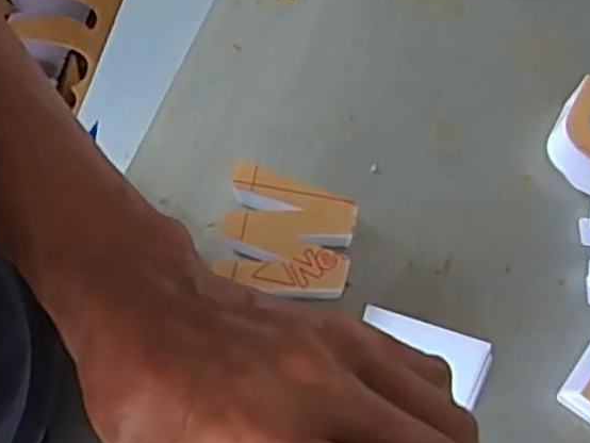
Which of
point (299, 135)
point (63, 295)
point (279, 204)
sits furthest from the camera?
point (299, 135)

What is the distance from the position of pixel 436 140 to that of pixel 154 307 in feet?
1.087

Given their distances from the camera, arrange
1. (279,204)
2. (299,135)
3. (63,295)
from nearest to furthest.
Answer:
1. (63,295)
2. (279,204)
3. (299,135)

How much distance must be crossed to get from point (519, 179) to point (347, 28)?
164mm

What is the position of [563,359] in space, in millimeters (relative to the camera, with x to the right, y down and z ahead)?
(177, 91, 492)

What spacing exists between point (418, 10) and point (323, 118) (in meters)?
0.108

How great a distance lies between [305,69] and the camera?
1.807 ft

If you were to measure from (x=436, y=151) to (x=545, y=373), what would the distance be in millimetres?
167

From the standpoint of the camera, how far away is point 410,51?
21.57 inches

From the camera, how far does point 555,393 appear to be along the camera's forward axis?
1.597 ft

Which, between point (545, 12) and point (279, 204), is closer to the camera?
point (279, 204)

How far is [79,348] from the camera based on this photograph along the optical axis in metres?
0.254

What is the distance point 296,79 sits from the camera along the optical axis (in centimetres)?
55.0

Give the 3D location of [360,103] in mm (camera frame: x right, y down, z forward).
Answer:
(47, -83, 541)

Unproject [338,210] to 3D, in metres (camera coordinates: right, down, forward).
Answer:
(0.027, -0.007, 0.482)

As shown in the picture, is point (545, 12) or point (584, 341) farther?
point (545, 12)

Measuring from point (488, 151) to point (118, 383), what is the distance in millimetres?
359

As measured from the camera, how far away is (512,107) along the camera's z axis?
0.531 meters

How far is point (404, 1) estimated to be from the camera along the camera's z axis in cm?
55.6

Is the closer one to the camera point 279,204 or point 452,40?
point 279,204

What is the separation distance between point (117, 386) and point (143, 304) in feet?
0.088

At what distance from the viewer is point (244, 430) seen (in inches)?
7.88

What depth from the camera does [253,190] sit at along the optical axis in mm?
487
